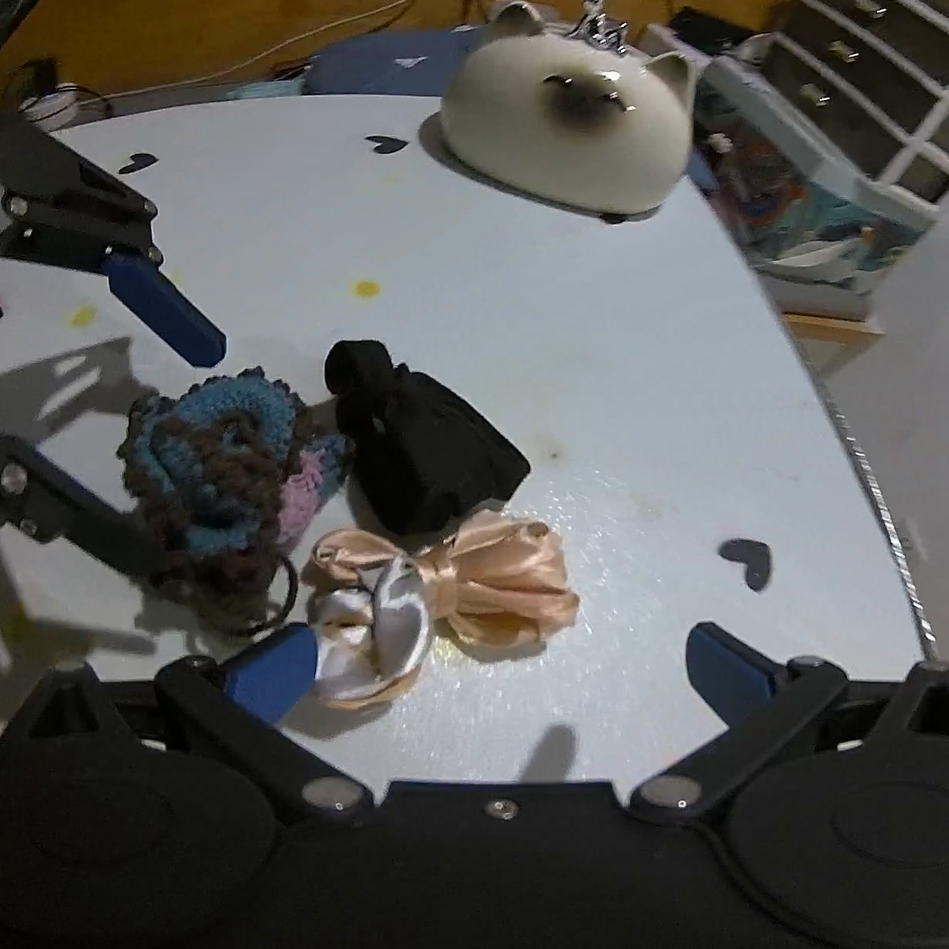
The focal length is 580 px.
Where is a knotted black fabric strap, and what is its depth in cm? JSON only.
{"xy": [431, 460], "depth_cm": 19.7}
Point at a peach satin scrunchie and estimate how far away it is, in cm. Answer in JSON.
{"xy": [495, 578], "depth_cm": 19.1}
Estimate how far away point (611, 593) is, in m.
0.23
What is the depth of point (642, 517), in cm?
25.4
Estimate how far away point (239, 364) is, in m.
0.24
